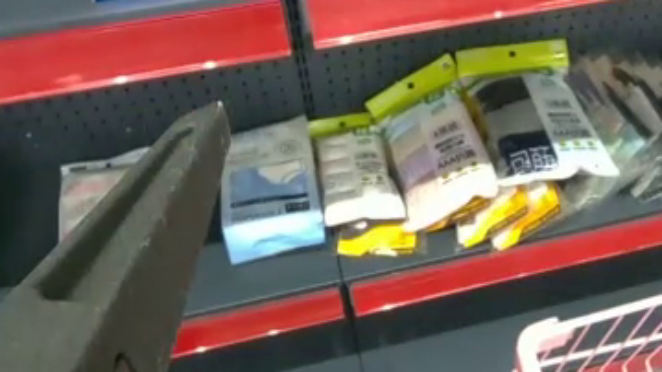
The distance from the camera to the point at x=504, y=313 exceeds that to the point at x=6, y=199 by 181 mm.
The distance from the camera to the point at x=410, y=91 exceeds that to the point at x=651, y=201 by 110 mm.
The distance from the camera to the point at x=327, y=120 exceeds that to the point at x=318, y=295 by 112 mm.
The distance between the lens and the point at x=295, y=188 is 766 mm.
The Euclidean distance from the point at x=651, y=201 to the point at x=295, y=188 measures 437 mm.
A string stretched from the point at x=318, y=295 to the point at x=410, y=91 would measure 294 mm.
